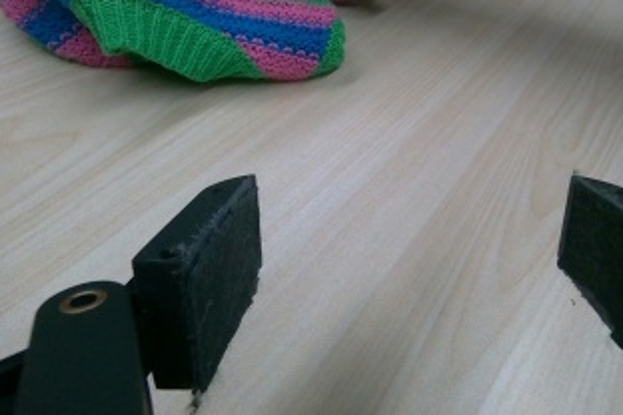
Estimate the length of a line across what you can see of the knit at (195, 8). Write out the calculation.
Real size ≈ 14.3 cm
Opposite edges: (2, 8), (334, 8)
Size in the image = 334 - 2 = 332 px
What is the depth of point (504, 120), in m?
0.227
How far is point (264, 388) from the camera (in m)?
0.128
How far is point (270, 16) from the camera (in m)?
0.191
